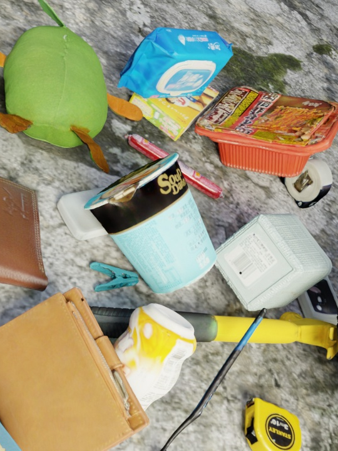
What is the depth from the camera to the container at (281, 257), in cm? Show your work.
Edge pixels: (230, 288), (309, 232)
True size across the view ≈ 10.9 cm
Size in pixels = sqrt((309 - 230)^2 + (288 - 232)^2) = 97 px
Focal length ≈ 570 px
Distance from the camera = focal length * true size / size in pixels = 570 * 10.9 / 97 = 64.1 cm
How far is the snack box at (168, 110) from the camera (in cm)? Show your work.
Edge pixels: (130, 97), (217, 97)
True size across the view ≈ 12.7 cm
Size in pixels = 217 - 130 = 87 px
Distance from the camera = focal length * true size / size in pixels = 570 * 12.7 / 87 = 83.2 cm
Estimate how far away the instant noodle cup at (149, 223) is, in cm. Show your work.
Edge pixels: (127, 174), (188, 284)
True size across the view ≈ 13.1 cm
Size in pixels = sqrt((188 - 127)^2 + (284 - 174)^2) = 126 px
Distance from the camera = focal length * true size / size in pixels = 570 * 13.1 / 126 = 59.3 cm
